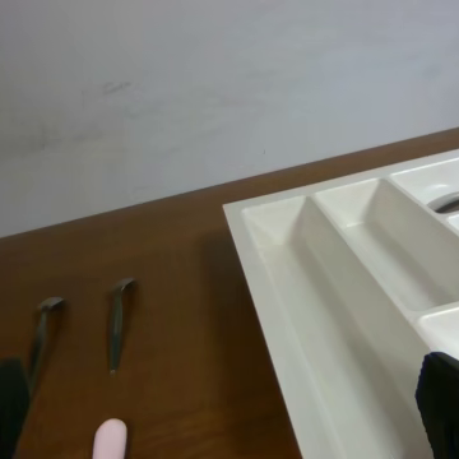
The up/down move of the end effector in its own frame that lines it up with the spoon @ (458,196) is 0.094 meters down.
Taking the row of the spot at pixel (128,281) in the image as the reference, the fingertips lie below it.
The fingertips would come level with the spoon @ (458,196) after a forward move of 0.353 meters.
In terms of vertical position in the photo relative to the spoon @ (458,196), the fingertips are further down.
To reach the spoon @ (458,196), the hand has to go right.
